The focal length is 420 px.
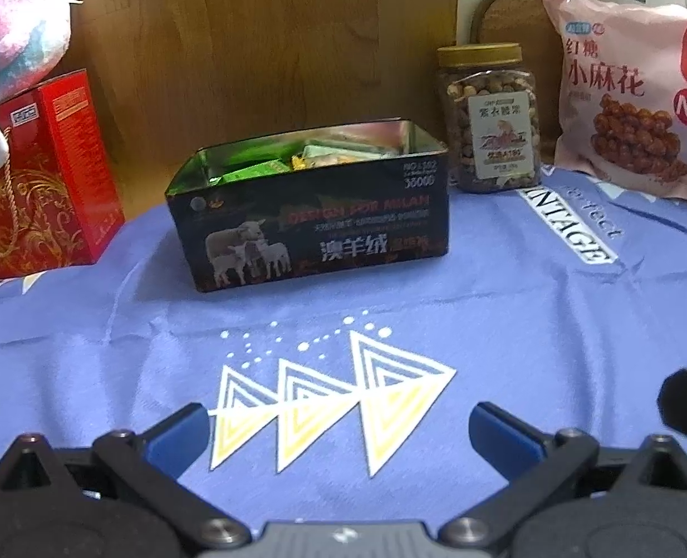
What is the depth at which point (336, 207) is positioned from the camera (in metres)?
0.279

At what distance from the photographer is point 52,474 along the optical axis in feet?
0.198

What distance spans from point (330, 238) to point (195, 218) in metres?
0.096

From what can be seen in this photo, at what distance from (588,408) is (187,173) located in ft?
1.079

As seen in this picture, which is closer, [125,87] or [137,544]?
[137,544]

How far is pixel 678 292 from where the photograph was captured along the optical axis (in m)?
0.240

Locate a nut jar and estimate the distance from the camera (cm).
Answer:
[493,120], 36.0 cm

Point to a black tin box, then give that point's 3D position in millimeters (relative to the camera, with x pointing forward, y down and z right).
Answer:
(318, 228), at (287, -35, -18)

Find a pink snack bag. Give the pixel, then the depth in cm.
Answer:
[635,100], 32.3 cm

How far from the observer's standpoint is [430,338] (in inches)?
9.43

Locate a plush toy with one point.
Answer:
(0,50)

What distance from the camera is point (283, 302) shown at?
0.281m

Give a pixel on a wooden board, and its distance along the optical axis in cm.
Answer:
(251, 23), 36.4 cm

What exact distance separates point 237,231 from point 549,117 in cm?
39.8

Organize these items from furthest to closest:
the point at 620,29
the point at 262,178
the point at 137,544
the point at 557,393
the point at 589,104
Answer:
1. the point at 589,104
2. the point at 620,29
3. the point at 262,178
4. the point at 557,393
5. the point at 137,544

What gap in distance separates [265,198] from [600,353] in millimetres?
231

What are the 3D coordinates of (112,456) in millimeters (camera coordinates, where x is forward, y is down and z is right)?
(70, 35, -48)

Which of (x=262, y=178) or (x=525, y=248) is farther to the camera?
(x=525, y=248)

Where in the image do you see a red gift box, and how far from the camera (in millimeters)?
[28, 178], 308 millimeters

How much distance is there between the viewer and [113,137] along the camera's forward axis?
41.8cm

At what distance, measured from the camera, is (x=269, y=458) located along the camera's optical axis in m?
0.188

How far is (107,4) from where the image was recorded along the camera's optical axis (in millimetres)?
322

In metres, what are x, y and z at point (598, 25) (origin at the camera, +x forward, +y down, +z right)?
(0.316, -0.275, 0.267)
